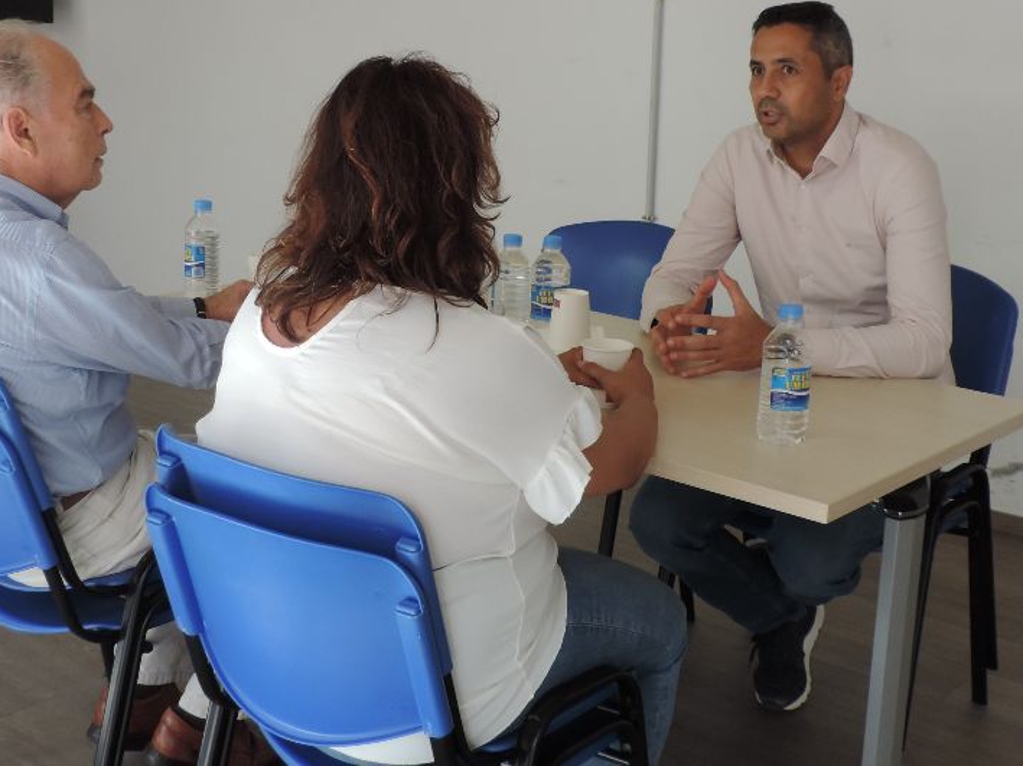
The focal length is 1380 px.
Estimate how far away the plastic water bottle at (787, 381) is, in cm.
204.1
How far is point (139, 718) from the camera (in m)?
2.537
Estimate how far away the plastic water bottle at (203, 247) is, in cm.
308.6
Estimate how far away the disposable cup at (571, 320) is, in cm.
249.2
